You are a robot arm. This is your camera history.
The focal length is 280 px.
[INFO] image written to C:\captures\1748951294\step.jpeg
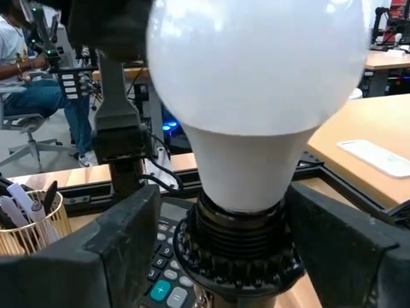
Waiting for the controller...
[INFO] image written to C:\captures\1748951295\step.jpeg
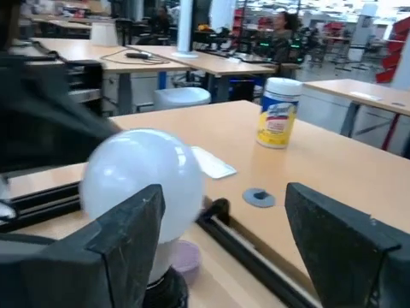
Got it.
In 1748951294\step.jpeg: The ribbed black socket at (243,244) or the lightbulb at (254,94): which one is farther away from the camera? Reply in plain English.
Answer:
The ribbed black socket.
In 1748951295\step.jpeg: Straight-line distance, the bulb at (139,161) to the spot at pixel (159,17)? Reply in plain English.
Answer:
It's about 4953mm.
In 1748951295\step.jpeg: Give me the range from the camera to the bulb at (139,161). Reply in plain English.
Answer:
I'd say 125mm.
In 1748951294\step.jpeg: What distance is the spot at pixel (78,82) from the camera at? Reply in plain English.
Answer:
The spot at pixel (78,82) sits about 1873mm away.
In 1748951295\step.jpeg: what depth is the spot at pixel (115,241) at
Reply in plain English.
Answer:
I'd estimate 63mm.
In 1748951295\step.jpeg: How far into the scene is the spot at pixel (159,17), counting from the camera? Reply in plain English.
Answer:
4481mm, roughly.
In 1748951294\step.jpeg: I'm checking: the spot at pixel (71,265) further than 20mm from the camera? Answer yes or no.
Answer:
Yes.
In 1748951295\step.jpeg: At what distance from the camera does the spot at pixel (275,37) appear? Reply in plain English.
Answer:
Close to 3306mm.
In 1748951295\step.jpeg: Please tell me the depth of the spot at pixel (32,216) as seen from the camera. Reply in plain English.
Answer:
474mm from the camera.
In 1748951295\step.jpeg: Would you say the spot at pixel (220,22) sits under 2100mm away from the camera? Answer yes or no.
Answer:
No.
